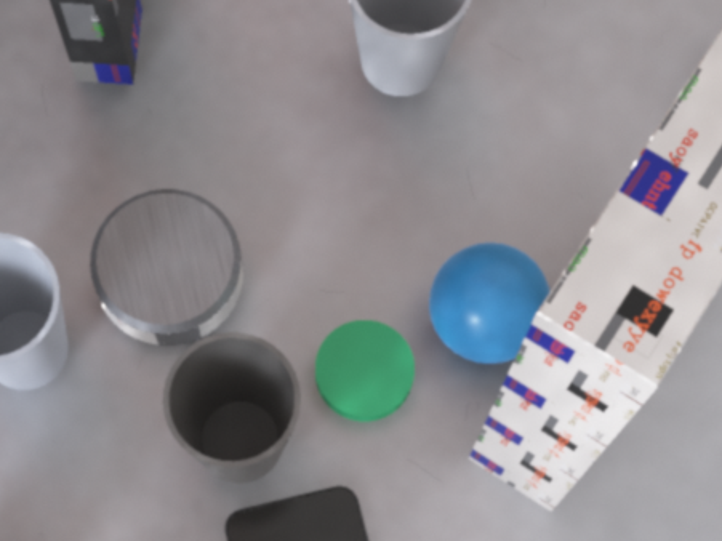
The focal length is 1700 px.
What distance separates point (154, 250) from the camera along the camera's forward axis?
0.946m

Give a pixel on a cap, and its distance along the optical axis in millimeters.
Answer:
[364, 370], 951 millimeters

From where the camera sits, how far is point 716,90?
2.273 ft

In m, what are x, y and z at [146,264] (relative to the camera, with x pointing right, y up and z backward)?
(-0.119, 0.003, -0.944)

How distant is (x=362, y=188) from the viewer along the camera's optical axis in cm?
99.7

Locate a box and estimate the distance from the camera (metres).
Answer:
(671, 234), 0.675 metres

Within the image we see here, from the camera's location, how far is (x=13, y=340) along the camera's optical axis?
0.961 m

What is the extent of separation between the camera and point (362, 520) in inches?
36.74

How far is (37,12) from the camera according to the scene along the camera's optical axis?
1025 mm

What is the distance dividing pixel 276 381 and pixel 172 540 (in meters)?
0.116

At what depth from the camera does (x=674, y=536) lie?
0.943 m

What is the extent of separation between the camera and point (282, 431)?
91.9cm

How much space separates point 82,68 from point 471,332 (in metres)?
0.280

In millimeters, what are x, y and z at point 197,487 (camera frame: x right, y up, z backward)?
(-91, -121, -943)

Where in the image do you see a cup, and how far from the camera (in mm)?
(407, 0), 1000 mm
